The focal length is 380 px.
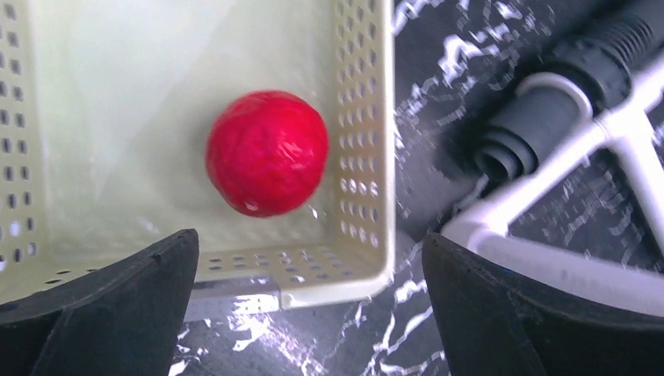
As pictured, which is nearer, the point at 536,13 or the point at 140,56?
the point at 140,56

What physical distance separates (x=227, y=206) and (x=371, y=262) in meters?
0.107

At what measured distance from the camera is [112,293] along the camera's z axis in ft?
0.276

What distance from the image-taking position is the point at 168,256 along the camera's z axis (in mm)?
116

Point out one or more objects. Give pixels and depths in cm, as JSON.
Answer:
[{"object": "pale green basket", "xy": [362, 112], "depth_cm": 23.5}, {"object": "red round fruit", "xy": [268, 152], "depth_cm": 20.1}]

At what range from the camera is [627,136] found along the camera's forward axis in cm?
33.3

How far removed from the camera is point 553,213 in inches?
13.74

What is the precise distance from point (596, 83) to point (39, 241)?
0.383 meters

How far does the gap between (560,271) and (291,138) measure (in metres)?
0.160

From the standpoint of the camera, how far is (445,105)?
1.019 feet

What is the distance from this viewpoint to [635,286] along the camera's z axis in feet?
0.559

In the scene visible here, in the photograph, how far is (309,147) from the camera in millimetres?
211

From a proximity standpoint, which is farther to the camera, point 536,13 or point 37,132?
point 536,13

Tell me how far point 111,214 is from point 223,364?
0.132 m

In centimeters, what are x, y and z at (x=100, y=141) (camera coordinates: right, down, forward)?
(-14.8, -3.0, 23.4)

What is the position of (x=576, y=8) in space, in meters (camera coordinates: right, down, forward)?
(0.215, -0.158, 0.343)

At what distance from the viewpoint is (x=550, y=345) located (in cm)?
7.1

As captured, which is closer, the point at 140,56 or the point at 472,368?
the point at 472,368
